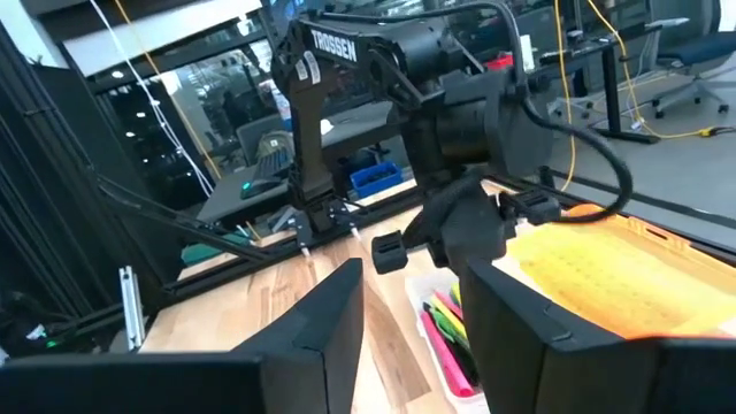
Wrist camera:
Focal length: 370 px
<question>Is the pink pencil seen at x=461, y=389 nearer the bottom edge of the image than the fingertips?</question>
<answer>Yes.</answer>
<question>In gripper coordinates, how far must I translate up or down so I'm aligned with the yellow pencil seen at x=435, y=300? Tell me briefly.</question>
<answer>Go 0.212 m down.</answer>
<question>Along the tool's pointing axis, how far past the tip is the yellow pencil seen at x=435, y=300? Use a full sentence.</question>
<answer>Along the tool axis, the yellow pencil seen at x=435, y=300 sits beyond the tool tip by 0.291 m.</answer>
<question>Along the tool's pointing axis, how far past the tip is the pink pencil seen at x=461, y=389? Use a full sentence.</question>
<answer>Along the tool axis, the pink pencil seen at x=461, y=389 sits beyond the tool tip by 0.157 m.</answer>
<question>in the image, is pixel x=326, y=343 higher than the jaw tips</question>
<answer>No.</answer>
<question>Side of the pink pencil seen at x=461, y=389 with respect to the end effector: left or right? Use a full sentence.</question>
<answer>In this image, the pink pencil seen at x=461, y=389 sits on the gripper's right.</answer>
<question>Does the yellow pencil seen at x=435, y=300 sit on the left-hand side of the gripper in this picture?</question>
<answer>no</answer>
